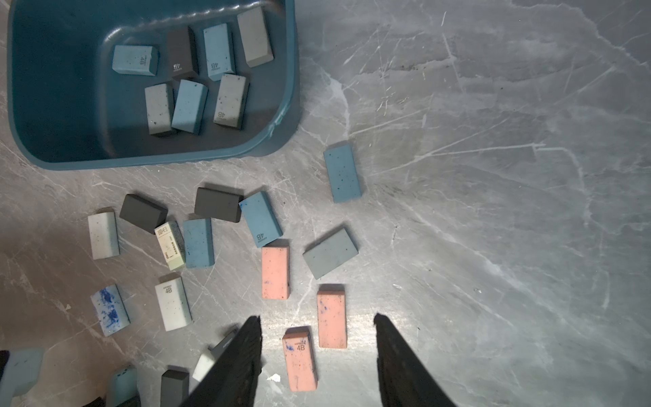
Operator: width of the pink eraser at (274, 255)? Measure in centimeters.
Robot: 2.5 cm
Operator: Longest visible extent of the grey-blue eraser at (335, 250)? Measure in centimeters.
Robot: 4.4 cm
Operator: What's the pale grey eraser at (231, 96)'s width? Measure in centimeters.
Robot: 2.7 cm
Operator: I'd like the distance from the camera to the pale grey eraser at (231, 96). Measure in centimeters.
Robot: 21.4 cm
